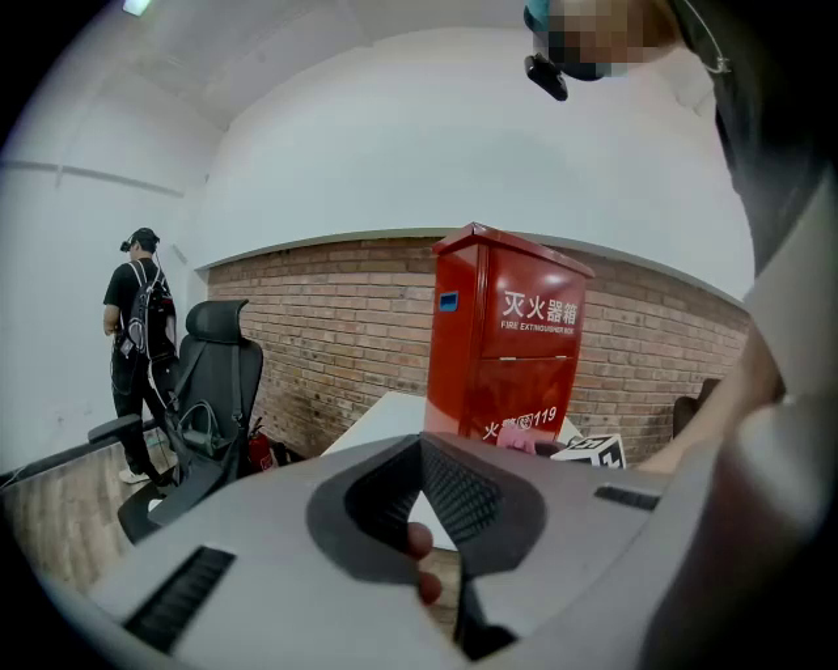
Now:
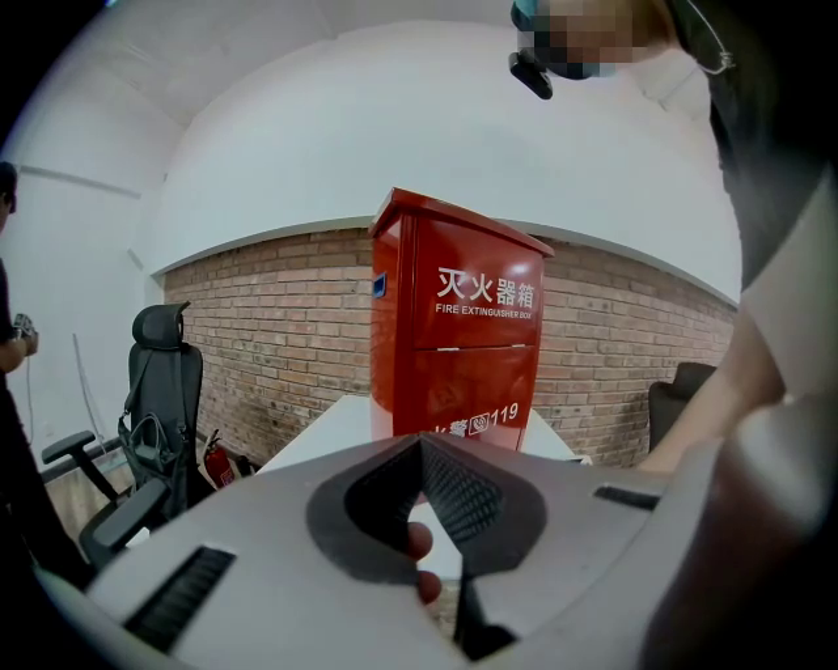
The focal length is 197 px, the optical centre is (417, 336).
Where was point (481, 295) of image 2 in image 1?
[535, 313]
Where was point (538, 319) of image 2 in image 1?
[579, 333]
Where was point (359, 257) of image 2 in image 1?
[408, 264]
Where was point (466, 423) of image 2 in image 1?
[514, 424]
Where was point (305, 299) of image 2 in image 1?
[355, 300]
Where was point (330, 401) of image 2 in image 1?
[374, 396]
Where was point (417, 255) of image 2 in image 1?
[488, 280]
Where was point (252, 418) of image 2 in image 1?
[293, 407]
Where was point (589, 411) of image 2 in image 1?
[616, 421]
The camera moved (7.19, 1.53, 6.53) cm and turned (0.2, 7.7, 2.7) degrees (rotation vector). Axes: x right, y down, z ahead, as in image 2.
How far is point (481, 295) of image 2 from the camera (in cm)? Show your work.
In image 1: (535, 313)
Lens distortion: too large to triangulate
Estimated depth ≈ 30.7 cm
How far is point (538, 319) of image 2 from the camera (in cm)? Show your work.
In image 1: (579, 333)
Lens distortion: too large to triangulate
Estimated depth ≈ 38.3 cm
